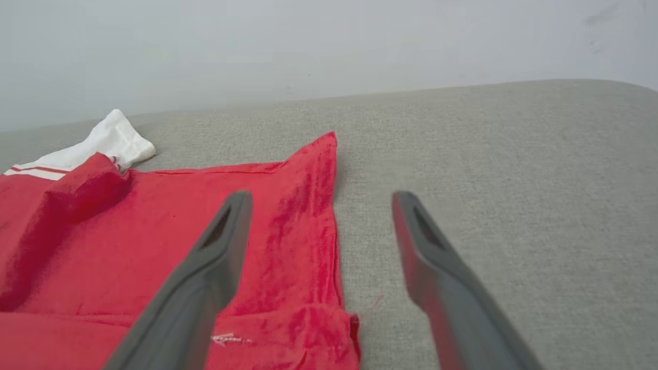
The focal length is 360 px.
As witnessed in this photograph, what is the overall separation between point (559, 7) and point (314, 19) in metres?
0.352

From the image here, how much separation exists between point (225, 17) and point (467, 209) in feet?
1.562

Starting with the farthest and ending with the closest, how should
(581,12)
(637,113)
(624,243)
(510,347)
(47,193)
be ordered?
(581,12), (637,113), (47,193), (624,243), (510,347)

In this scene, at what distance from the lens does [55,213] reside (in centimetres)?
27.4

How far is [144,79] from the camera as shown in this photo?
0.618m

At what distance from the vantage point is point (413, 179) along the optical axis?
289mm

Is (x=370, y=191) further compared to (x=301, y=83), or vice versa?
(x=301, y=83)

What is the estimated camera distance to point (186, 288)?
0.241 ft

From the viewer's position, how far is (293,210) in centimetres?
26.3

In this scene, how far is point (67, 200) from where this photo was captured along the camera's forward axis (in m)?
0.278

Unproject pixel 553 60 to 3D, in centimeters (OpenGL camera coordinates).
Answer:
(34.8, 19.3, -55.4)

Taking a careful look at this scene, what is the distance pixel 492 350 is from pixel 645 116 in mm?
401

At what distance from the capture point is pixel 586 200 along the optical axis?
0.255 metres

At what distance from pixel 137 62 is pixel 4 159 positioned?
263mm

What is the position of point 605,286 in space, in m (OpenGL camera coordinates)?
(0.158, -0.058, -0.204)

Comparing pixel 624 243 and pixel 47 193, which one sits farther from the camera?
pixel 47 193

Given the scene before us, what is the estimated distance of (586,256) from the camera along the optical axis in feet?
0.720

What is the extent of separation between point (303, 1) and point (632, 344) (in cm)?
53.0

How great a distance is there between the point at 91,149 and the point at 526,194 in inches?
16.65

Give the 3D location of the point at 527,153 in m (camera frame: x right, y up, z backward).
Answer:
(0.166, 0.027, -0.302)

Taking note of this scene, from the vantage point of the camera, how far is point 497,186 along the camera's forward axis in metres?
0.273

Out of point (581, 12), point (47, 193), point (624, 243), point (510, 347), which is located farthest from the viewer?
point (581, 12)
